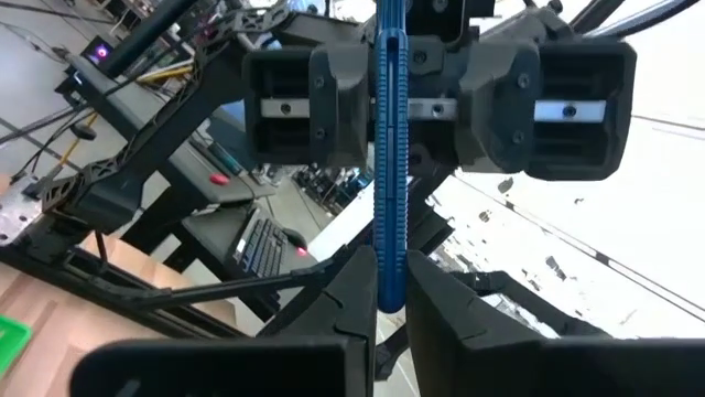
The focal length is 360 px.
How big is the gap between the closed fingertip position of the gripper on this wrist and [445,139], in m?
0.103

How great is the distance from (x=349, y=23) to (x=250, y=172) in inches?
34.15

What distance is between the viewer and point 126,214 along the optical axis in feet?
1.516

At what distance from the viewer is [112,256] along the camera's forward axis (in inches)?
23.46

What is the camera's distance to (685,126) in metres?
2.792

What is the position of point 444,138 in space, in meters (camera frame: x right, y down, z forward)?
(0.047, -0.034, 0.189)

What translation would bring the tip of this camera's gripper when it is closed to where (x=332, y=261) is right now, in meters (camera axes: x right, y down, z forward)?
(-0.050, 0.082, 0.495)

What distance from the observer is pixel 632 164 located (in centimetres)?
323.5

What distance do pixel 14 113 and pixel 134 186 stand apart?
7.401 ft

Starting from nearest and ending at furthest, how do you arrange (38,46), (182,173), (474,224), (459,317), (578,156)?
(459,317) → (578,156) → (182,173) → (38,46) → (474,224)

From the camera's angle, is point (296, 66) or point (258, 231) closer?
point (296, 66)

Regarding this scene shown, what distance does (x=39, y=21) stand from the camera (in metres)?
3.086

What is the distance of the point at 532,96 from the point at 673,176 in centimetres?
376.1

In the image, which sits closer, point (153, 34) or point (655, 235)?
point (153, 34)

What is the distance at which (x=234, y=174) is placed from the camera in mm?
1015

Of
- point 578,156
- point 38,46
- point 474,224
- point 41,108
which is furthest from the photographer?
point 474,224

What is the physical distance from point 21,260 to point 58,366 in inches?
5.84

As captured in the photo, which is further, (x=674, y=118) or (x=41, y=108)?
(x=674, y=118)

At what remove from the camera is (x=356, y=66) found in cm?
16.8

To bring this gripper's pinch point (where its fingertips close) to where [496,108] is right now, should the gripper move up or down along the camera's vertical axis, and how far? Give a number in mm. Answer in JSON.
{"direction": "up", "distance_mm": 62}

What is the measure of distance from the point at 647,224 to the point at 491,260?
1653 mm

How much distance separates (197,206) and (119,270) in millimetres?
241

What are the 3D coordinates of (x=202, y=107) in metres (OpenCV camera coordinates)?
(-0.198, -0.121, 0.457)

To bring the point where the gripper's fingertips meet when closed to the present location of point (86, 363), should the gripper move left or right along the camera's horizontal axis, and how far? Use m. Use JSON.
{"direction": "left", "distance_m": 0.037}

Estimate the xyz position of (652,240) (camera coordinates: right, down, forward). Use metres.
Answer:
(2.644, 0.349, 3.142)

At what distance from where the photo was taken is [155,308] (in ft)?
1.737

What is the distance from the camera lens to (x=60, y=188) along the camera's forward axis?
44.9 centimetres
